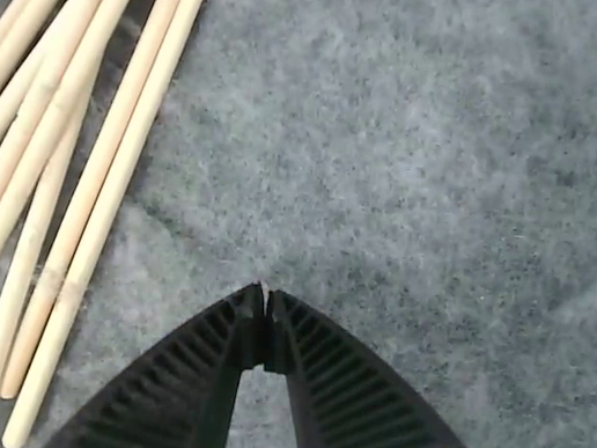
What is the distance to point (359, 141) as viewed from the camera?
152 mm

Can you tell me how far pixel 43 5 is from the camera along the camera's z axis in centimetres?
14.9

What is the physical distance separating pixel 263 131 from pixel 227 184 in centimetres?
1.9

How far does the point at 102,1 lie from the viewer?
0.145 meters

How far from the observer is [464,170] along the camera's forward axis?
15.3 centimetres

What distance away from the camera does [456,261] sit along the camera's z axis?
15.0 cm

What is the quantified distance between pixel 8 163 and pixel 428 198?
0.116 metres

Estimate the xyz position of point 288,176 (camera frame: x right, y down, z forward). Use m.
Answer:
(-0.003, -0.014, 0.150)

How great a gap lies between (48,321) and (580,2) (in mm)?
180

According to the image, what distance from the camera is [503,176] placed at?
0.153 m

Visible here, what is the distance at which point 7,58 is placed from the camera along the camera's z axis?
0.482 feet

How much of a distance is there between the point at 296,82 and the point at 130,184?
5.6 cm

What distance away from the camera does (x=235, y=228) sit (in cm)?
14.8

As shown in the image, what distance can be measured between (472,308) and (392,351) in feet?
0.085

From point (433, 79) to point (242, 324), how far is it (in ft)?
0.304

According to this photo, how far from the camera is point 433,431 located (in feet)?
0.279

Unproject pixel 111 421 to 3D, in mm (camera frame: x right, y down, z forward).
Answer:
(-31, 32, 86)

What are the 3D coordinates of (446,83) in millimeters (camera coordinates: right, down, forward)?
(44, -42, 155)
